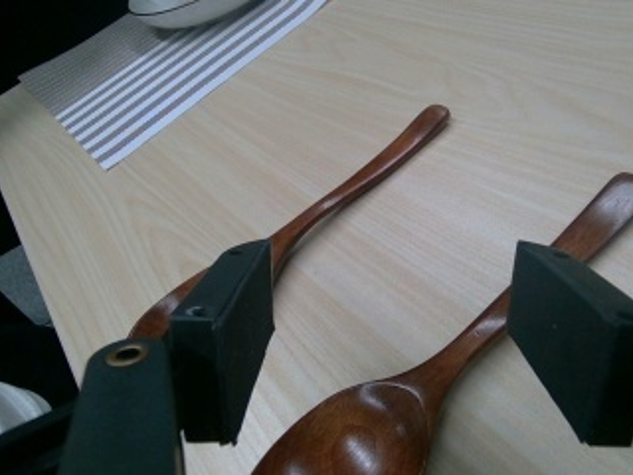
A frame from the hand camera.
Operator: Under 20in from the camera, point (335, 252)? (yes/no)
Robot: yes
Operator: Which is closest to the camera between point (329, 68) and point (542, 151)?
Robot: point (542, 151)
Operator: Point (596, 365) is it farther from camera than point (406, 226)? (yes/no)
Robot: no
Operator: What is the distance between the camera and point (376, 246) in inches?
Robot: 7.3in
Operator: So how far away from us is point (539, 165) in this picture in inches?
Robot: 7.1in
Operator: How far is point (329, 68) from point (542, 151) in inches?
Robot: 6.4in
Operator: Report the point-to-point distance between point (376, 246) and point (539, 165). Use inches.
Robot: 3.1in
